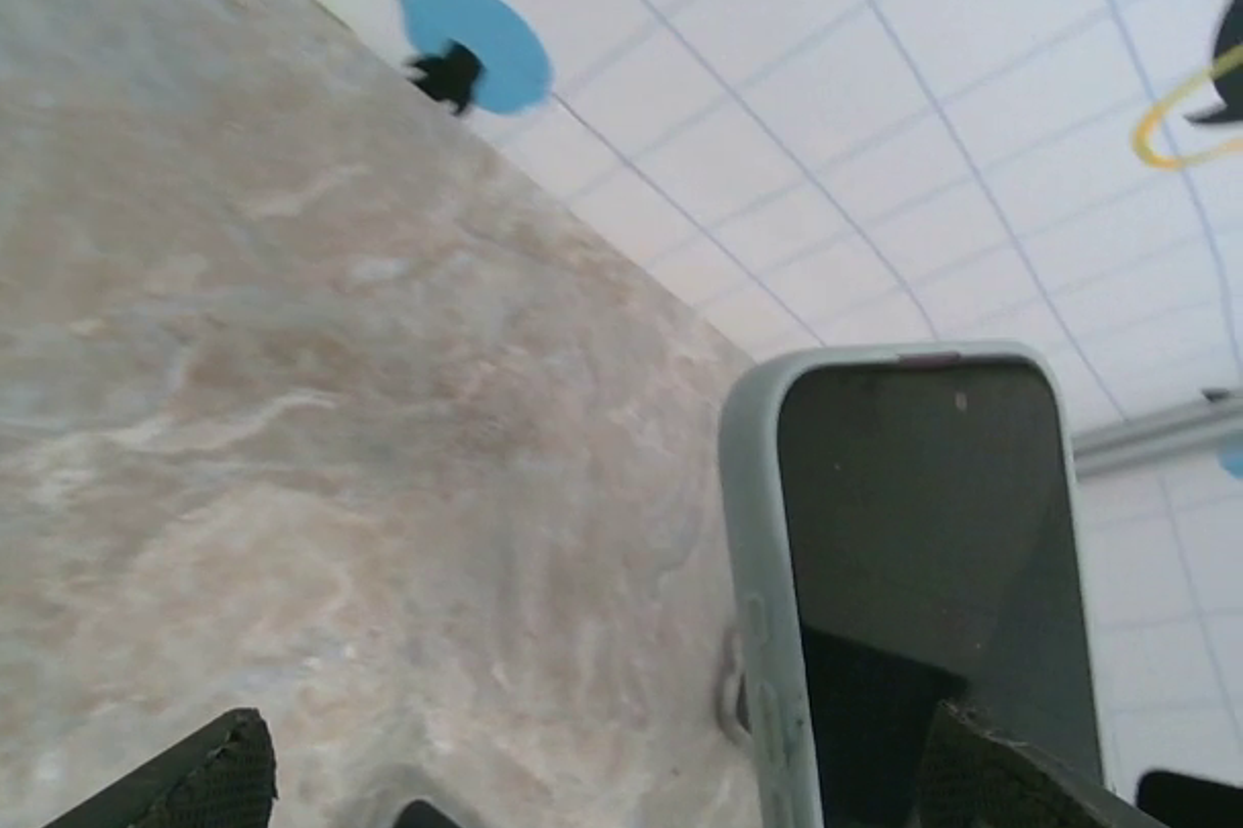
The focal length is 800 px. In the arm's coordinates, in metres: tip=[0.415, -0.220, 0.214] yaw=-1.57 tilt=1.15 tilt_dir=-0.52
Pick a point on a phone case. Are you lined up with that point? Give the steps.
Phone case: at (749, 418)
Spot straight below the gripper: (51, 802)
Gap right in the image ≈ 0.010 m
Gap up in the image ≈ 0.042 m
Image right, in the arm's axes = (cos(yaw), sin(yaw)) = (cos(-1.57), sin(-1.57)) = (0.001, -1.000)
Image up, in the arm's axes = (-sin(yaw), cos(yaw)) = (1.000, 0.001)
Move = gap right * image right + gap up * image up = 0.010 * (0.001, -1.000) + 0.042 * (1.000, 0.001) = (0.042, -0.010) m
Goal = tip + move = (0.415, -0.220) + (0.042, -0.010) = (0.457, -0.230) m
Length of the move = sqrt(0.042^2 + (-0.010)^2) = 0.043 m
Lined up (within 0.02 m)? 0.043 >= 0.02, so no
